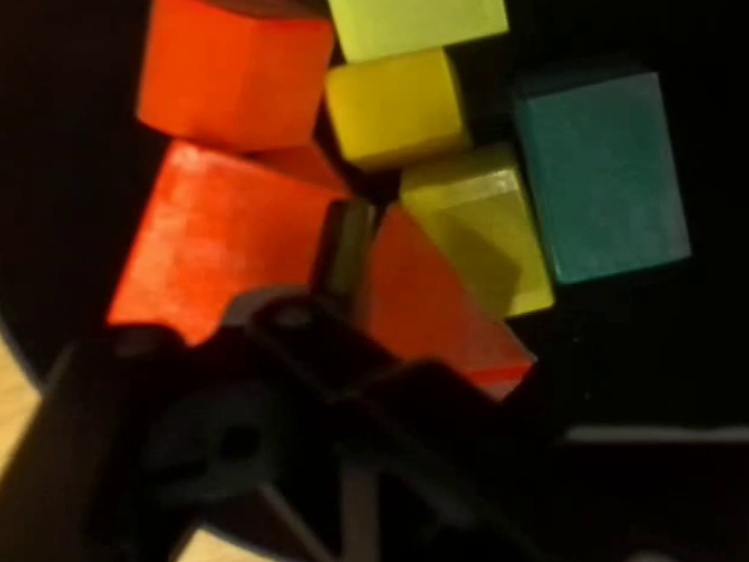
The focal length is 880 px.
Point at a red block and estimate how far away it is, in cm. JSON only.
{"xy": [237, 52], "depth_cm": 16.6}
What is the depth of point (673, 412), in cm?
18.9
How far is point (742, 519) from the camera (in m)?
0.084
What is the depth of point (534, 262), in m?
0.189
